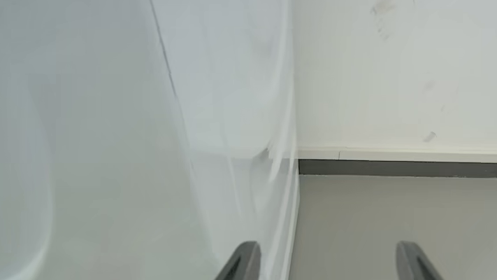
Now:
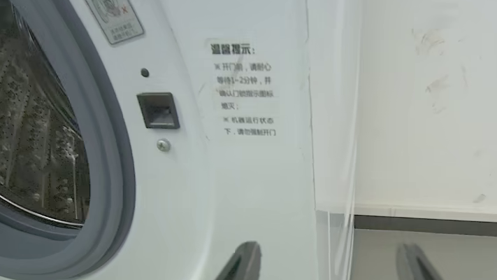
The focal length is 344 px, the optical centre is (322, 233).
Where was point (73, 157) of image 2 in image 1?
out of view
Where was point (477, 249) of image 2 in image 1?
[427, 191]
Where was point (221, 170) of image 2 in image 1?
[25, 44]
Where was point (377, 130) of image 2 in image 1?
[318, 60]
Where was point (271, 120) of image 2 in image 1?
out of view
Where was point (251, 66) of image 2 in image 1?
out of view
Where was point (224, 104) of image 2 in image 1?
out of view
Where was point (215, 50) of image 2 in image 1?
out of view
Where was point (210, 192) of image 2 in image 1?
[26, 85]
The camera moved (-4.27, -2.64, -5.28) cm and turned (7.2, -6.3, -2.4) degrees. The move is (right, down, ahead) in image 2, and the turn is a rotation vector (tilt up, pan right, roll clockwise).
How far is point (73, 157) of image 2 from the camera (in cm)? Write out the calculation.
Match in image 1: out of view, so can't triangulate
Estimated depth ≈ 62.1 cm
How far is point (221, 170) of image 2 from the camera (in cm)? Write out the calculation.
Match in image 1: (25, 44)
Lens distortion: too large to triangulate
Estimated depth ≈ 21.2 cm
